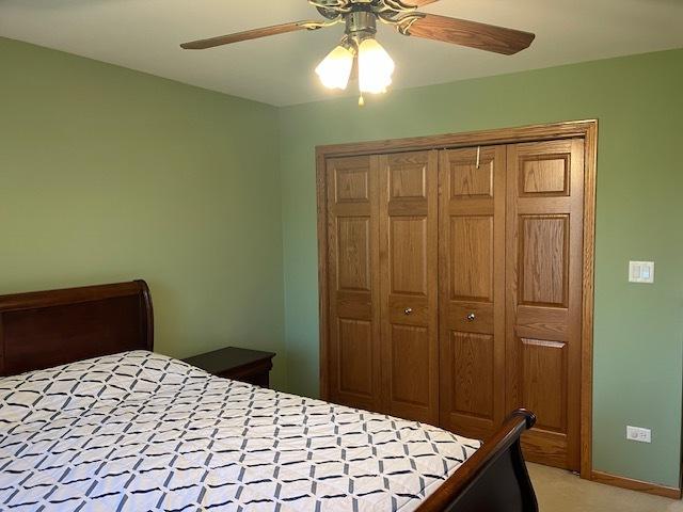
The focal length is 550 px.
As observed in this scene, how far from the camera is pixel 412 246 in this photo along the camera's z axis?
365cm

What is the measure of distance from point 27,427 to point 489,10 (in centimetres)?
245

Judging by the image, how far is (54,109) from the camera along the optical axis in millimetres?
2699

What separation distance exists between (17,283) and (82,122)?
2.85ft

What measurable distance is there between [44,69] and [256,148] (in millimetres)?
1527

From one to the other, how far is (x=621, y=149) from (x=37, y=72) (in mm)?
2957

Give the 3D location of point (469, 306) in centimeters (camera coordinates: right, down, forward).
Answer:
(80, 32, 347)

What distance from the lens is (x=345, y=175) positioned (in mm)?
3896

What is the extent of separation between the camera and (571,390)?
10.4 feet

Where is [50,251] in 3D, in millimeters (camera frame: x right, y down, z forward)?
(-1414, -23, 2689)

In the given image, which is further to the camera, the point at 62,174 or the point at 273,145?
the point at 273,145

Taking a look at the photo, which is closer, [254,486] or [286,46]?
[254,486]

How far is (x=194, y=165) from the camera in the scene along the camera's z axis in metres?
3.45

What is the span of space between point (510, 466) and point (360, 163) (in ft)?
7.87

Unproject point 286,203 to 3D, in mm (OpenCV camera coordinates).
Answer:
(-412, -396, 4145)

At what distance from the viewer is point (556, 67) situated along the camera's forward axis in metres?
3.07

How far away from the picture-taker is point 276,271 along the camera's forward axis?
4141 mm

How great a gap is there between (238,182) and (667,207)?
257 centimetres

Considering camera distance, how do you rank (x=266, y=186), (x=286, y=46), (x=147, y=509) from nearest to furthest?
(x=147, y=509) → (x=286, y=46) → (x=266, y=186)

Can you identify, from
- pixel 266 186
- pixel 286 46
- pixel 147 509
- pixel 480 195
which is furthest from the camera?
pixel 266 186

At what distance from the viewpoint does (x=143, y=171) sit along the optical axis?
3141mm

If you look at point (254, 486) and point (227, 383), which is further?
point (227, 383)

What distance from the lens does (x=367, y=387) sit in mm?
3920
